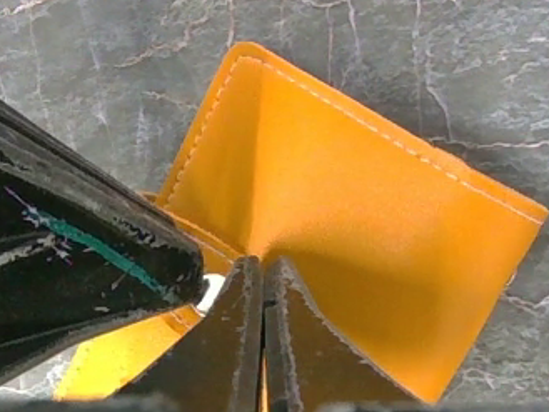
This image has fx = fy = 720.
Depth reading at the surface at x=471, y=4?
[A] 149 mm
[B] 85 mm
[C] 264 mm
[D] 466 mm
[A] 149 mm
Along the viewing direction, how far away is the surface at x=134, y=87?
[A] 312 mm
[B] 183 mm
[B] 183 mm
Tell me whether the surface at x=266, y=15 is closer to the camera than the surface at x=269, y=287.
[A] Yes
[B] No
[B] No
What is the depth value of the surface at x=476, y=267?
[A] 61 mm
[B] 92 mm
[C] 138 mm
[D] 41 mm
[C] 138 mm
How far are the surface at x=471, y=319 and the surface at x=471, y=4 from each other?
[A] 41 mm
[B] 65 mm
[B] 65 mm
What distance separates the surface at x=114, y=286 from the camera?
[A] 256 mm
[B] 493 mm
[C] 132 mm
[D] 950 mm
[C] 132 mm
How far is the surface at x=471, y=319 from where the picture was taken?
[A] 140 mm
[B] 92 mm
[A] 140 mm
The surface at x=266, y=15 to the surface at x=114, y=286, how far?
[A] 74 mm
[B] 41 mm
[A] 74 mm
